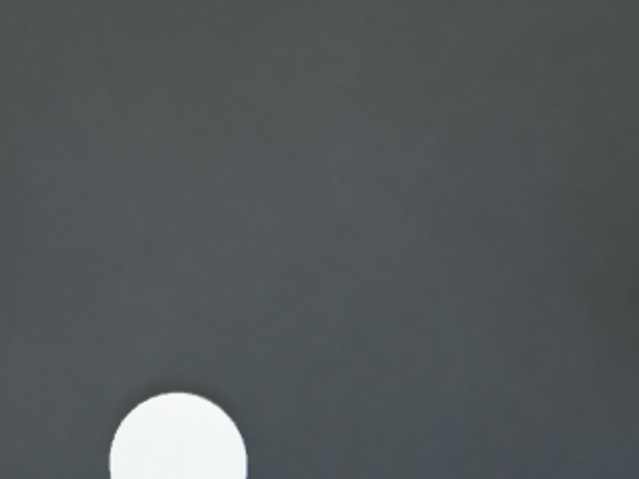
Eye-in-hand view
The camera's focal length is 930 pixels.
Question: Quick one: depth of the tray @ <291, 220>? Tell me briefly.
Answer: Roughly 148 mm.

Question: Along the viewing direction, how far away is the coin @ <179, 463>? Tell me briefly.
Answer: The coin @ <179, 463> sits about 146 mm away.

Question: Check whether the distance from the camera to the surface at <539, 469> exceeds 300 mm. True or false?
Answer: False.

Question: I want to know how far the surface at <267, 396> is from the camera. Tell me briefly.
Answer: About 147 mm.

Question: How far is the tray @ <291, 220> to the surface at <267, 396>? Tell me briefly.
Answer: About 28 mm.

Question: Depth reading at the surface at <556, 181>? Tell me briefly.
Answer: It's roughly 144 mm from the lens.

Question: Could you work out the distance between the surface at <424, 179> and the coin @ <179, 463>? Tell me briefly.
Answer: Looks like 59 mm.

